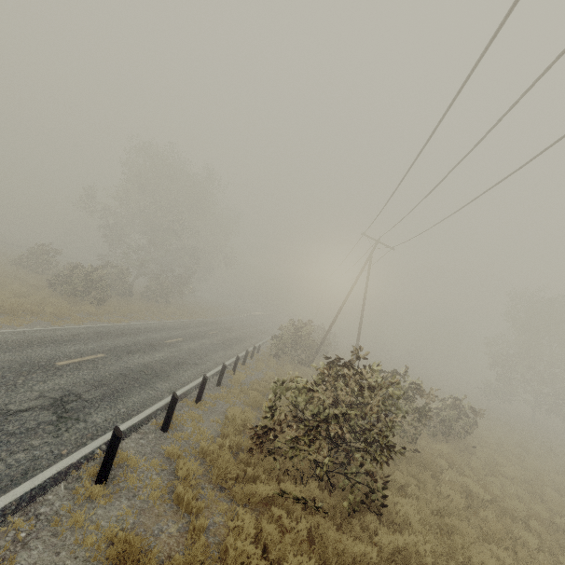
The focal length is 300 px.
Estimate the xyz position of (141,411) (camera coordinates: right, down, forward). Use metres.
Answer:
(-4.08, 3.74, 8.67)

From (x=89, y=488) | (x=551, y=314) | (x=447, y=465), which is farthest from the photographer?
(x=551, y=314)

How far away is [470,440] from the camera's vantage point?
56.4 ft

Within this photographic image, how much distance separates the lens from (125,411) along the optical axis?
836 cm

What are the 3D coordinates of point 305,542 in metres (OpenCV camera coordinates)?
(0.44, 4.95, 5.73)

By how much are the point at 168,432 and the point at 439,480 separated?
902cm

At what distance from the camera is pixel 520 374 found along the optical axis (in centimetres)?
3171

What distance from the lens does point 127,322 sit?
20.1m

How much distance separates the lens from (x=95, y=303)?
2192 cm

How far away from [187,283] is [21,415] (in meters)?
30.9

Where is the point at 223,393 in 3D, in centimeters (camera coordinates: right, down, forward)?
(-241, 454, 1220)

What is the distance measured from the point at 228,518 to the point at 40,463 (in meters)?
3.68

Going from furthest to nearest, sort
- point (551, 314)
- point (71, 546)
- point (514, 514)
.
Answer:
point (551, 314) > point (514, 514) > point (71, 546)

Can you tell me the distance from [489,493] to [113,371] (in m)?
13.8

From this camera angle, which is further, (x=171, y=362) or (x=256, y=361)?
(x=256, y=361)

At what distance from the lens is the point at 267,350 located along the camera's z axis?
26.8 meters

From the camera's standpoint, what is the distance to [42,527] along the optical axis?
15.1 ft

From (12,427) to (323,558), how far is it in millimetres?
6744

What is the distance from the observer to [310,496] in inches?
287

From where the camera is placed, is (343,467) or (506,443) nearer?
(343,467)

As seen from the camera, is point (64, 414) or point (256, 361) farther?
point (256, 361)

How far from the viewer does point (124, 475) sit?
6.17 meters
